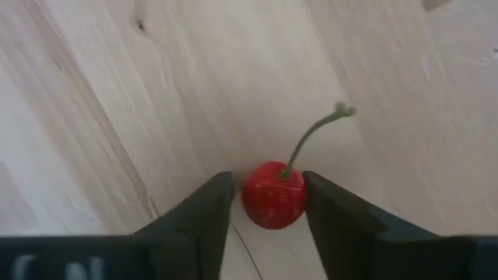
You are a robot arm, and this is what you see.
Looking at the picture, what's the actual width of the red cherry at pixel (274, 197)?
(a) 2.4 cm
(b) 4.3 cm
a
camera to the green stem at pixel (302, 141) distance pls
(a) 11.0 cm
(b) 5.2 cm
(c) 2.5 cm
a
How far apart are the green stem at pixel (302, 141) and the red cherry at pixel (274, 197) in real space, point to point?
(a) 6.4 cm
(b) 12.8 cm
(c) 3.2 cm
c
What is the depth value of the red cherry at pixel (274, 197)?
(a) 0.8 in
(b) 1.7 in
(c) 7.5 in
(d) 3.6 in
d
